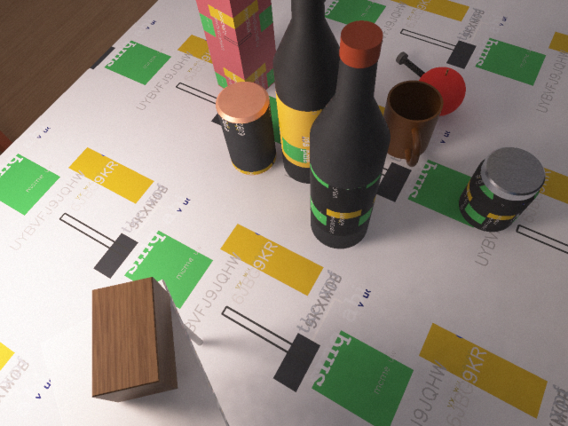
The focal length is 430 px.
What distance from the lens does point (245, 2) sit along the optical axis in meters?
0.539

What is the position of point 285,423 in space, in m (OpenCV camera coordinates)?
(0.001, 0.227, 0.467)

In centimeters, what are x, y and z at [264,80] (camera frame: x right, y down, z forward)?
(-3.0, -20.6, 67.2)

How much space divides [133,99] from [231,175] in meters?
0.225

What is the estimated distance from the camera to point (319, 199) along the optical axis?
46.9cm

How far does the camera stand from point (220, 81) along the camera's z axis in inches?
26.97

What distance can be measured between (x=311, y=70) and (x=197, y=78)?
33.8 centimetres

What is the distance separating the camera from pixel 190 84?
706 millimetres

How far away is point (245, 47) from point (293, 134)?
0.163 m

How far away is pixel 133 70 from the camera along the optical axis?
28.71 inches

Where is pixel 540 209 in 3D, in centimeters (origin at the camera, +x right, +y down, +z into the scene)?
(33.5, -0.4, 56.6)

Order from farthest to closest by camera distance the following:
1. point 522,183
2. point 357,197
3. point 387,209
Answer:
point 387,209 → point 522,183 → point 357,197

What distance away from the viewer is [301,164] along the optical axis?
1.859 feet

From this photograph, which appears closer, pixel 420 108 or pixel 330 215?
pixel 330 215

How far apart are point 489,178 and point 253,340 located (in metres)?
0.327

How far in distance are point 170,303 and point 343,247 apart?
0.810 feet

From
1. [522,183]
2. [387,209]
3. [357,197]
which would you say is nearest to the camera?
[357,197]

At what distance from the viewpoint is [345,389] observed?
0.480m

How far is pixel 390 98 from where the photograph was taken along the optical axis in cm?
58.5

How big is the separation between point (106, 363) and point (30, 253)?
0.343 metres

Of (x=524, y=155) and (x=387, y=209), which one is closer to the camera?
(x=524, y=155)

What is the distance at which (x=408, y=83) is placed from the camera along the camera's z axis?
0.578 metres

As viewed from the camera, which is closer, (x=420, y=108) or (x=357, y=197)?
(x=357, y=197)
